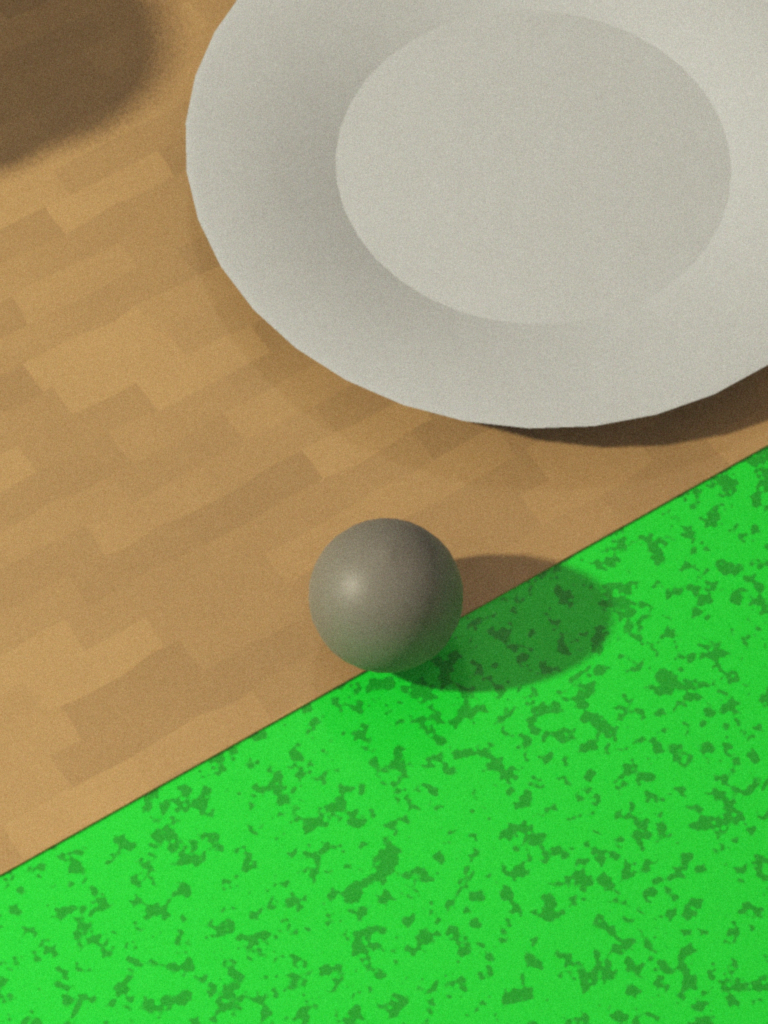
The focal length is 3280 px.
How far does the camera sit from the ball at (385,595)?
88.3 centimetres
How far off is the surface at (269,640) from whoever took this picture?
92.2 centimetres
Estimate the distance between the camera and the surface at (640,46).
103.2 centimetres
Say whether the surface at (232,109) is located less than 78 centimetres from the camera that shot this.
no
